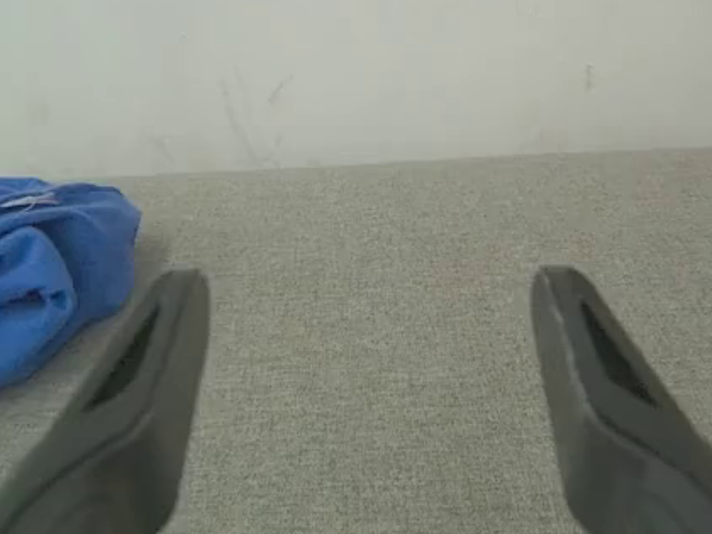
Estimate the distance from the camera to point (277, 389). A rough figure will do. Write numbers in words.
three hundred twenty-one millimetres
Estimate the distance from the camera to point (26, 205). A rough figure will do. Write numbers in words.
three hundred forty-eight millimetres
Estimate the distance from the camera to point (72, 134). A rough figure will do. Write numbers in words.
six hundred forty-three millimetres
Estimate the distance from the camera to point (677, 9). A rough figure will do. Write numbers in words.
five hundred sixty-seven millimetres
